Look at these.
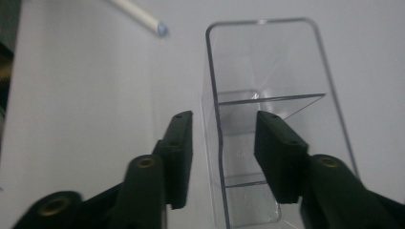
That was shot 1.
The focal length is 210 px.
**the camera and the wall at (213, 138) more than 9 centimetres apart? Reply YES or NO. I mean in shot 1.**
YES

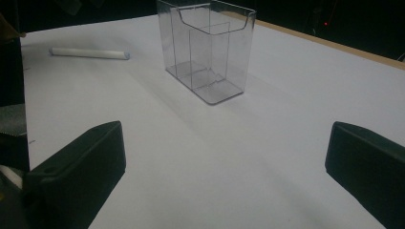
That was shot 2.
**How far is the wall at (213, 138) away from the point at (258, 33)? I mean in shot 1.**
They're about 13.4 centimetres apart.

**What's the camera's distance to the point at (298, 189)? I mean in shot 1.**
That's 7.7 centimetres.

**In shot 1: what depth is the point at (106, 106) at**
Approximately 20.4 centimetres.

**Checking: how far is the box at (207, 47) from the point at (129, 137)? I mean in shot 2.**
Somewhere around 12.1 centimetres.

